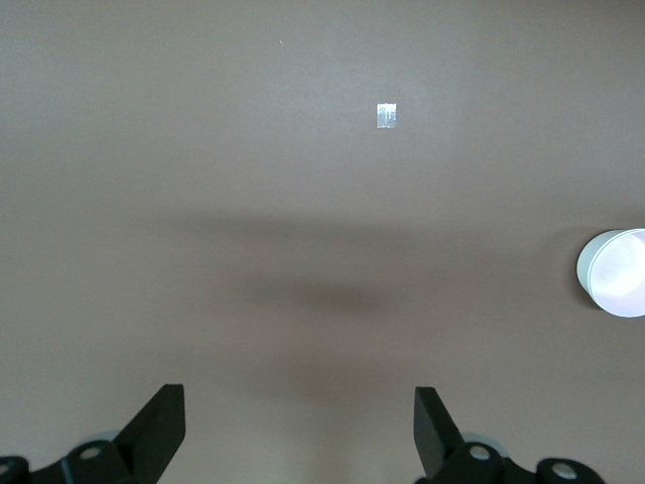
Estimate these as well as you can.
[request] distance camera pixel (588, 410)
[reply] 60.2 centimetres
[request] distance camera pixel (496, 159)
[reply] 51.3 centimetres
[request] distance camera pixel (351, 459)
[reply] 63.9 centimetres
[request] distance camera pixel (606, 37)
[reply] 47.2 centimetres
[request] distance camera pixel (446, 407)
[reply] 60.7 centimetres
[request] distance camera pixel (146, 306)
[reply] 57.9 centimetres
